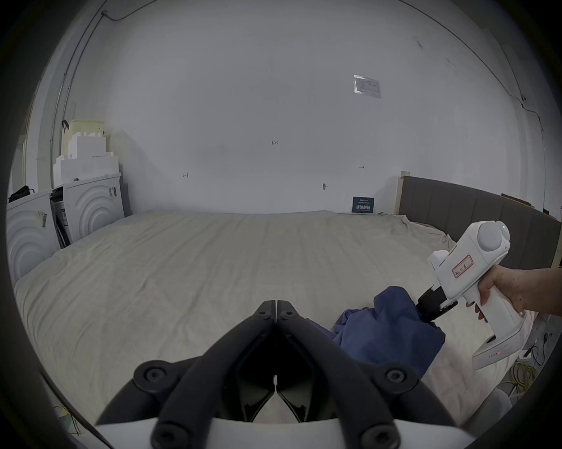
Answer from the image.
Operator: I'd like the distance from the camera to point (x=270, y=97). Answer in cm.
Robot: 96.8 centimeters.
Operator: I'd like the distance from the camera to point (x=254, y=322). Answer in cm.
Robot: 8.2 centimeters.
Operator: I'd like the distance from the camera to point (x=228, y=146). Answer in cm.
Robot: 106.6 centimeters.
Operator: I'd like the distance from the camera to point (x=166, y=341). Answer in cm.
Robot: 23.0 centimeters.
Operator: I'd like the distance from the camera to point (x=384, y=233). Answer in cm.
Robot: 75.7 centimeters.
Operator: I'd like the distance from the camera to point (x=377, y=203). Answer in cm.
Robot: 120.2 centimeters.
